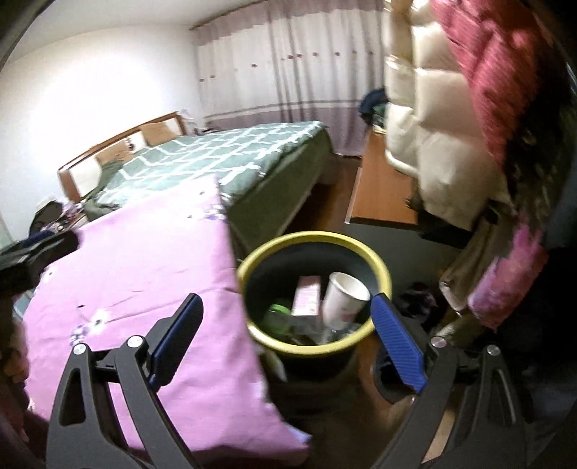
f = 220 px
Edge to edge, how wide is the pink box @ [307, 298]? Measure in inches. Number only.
1.9
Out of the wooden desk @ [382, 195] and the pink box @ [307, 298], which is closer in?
pink box
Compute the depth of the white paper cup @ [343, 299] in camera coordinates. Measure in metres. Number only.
0.339
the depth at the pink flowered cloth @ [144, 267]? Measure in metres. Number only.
0.310
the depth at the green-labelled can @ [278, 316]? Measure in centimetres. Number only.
36.9
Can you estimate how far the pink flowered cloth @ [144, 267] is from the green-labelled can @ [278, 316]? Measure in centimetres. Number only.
24.4
